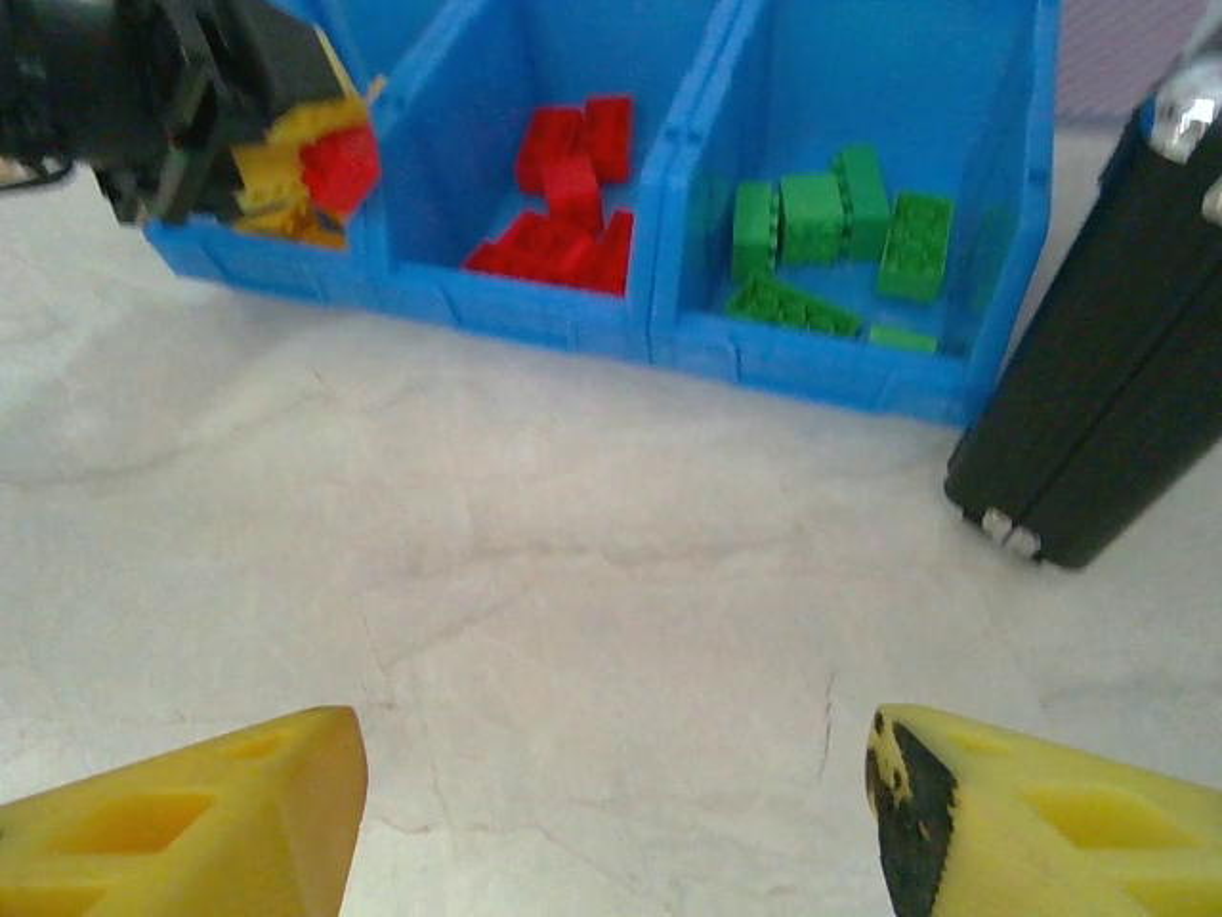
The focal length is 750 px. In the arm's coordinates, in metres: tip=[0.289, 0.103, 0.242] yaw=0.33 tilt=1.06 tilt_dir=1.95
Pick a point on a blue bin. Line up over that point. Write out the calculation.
Blue bin: pixel (749, 86)
Going straight down, the gripper lands at: (660, 897)
Offset right in the image ≈ 0.067 m
Offset up in the image ≈ 0.369 m
Image right, in the arm's axes = (cos(yaw), sin(yaw)) = (cos(0.33), sin(0.33)) = (0.946, 0.324)
Image up, in the arm's axes = (-sin(yaw), cos(yaw)) = (-0.324, 0.946)
Move = offset right · image right + offset up · image up = 0.067 · (0.946, 0.324) + 0.369 · (-0.324, 0.946) = (-0.056, 0.371) m
New position = tip + move = (0.289, 0.103) + (-0.056, 0.371) = (0.233, 0.474) m
Length of the move = √((-0.056)² + 0.371²) = 0.375 m
Lined up before the move (within 0.02 m)? 0.375 ≥ 0.02, so no
